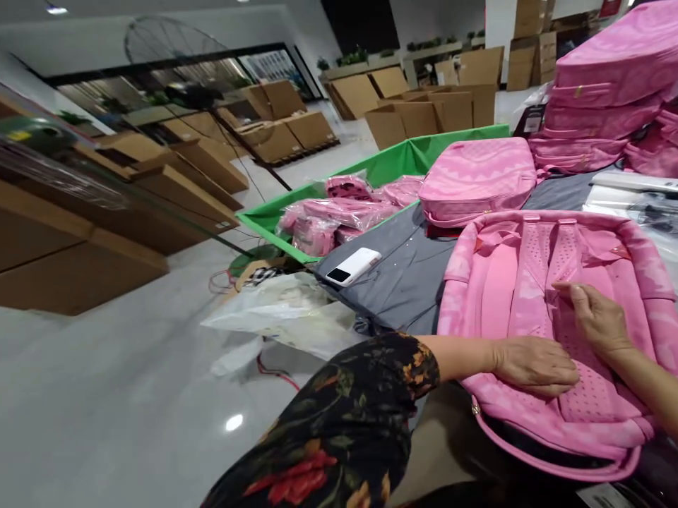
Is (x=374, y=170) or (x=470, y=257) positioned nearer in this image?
(x=470, y=257)

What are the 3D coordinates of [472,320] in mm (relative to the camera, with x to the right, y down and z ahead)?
(217, 155, 327)

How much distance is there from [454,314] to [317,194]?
1.811 meters

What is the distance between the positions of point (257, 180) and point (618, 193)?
16.310 feet

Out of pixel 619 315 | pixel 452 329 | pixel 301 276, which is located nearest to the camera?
pixel 619 315

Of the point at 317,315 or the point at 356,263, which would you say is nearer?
the point at 356,263

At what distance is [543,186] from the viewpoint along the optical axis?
0.546 meters

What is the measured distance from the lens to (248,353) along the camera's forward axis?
5.062ft

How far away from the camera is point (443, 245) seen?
553 mm

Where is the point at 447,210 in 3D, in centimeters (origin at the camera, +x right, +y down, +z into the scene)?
(27.5, -15.6, 54.1)

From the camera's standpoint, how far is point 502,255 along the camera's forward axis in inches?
14.76

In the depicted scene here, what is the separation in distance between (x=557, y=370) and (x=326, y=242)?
1118 mm

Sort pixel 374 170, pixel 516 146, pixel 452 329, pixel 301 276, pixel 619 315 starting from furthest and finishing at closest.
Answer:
pixel 374 170
pixel 301 276
pixel 516 146
pixel 452 329
pixel 619 315

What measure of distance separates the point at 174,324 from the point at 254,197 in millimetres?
2230

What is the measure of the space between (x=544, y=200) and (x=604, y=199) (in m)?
0.166

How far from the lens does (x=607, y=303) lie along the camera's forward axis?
0.603 feet

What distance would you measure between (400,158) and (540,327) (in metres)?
2.304

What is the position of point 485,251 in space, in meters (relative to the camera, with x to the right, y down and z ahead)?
(0.291, -0.007, 0.391)

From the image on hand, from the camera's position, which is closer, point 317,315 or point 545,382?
point 545,382

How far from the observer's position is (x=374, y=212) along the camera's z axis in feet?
3.790

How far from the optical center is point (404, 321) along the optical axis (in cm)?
44.5

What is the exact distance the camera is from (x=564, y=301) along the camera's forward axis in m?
0.256

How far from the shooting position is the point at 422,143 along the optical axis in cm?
190.6
